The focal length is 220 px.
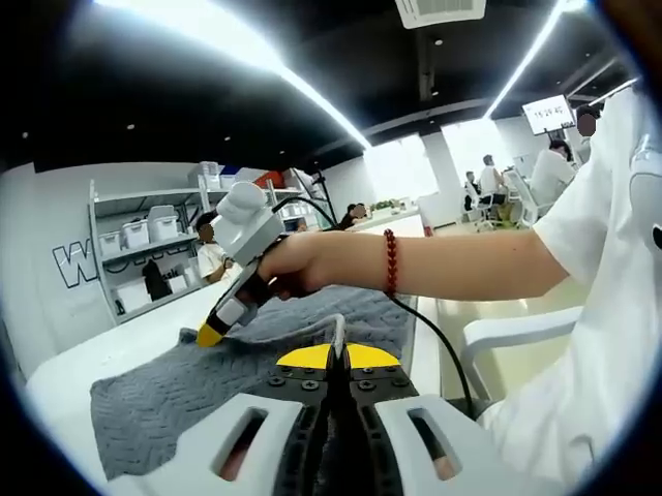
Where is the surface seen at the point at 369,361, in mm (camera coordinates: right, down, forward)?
(16, 51, 88)

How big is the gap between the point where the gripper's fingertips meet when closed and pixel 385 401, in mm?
70

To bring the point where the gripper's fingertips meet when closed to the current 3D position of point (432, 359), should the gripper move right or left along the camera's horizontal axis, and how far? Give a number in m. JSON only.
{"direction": "right", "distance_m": 0.079}

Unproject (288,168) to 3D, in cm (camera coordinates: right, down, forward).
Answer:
(-110.6, -184.3, 485.0)

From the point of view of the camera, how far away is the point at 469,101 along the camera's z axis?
344.9 centimetres

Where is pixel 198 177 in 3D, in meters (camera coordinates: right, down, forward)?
(-1.765, -0.903, 2.319)

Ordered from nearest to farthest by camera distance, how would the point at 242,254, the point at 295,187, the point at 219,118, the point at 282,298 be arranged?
the point at 242,254 → the point at 282,298 → the point at 219,118 → the point at 295,187

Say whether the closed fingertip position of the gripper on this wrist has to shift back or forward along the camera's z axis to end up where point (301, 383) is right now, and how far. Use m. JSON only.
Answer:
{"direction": "back", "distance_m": 0.056}

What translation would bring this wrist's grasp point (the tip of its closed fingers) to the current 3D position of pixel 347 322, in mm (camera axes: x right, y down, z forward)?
(16, 37, 117)

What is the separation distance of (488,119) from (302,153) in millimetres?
5182

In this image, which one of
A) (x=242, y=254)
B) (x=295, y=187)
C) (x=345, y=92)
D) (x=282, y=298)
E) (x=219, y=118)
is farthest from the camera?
(x=295, y=187)

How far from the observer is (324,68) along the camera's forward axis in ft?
6.79

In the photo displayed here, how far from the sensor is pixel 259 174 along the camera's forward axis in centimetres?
425.7

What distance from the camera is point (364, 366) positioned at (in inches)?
3.31

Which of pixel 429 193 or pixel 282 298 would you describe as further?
pixel 429 193

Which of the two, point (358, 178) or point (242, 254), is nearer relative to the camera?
point (242, 254)

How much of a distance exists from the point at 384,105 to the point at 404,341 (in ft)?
14.41

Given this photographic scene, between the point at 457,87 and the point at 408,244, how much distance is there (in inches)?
185.01

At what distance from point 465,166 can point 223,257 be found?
5618 millimetres

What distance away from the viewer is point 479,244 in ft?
0.58

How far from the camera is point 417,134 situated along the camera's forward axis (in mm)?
4839

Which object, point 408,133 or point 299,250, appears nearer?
point 299,250

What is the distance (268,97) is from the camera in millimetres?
2326

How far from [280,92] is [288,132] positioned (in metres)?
1.15

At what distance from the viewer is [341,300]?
0.33m

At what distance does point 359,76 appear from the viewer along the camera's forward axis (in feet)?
7.90

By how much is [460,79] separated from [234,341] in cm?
460.1
